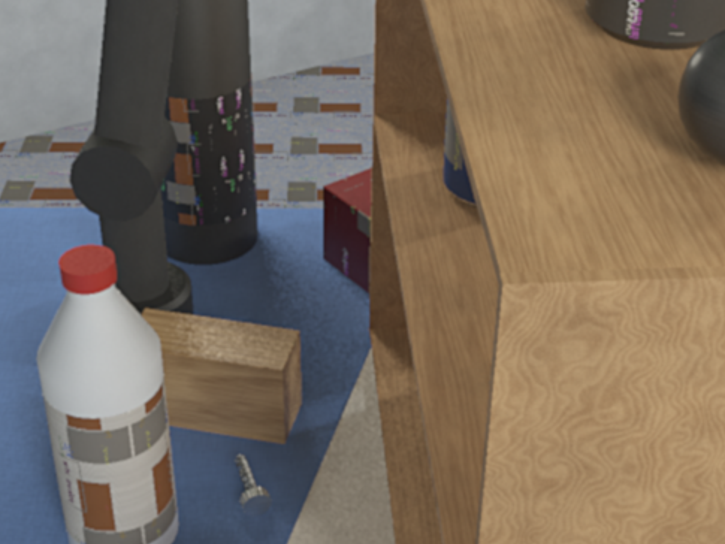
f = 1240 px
Check: the bolt @ (253, 493) nearer than 1 m to camera? Return a boolean.
=> true
Depth reading at the spot at (93, 432)? I need it in meters.
=> about 0.710 m
distance from camera to the spot at (184, 150)? I need it in meters.
=> about 0.984 m
Could you tell me how far apart the block @ (229, 375) and the bottle @ (211, 105) really are? I need it in meters.
=> about 0.234 m
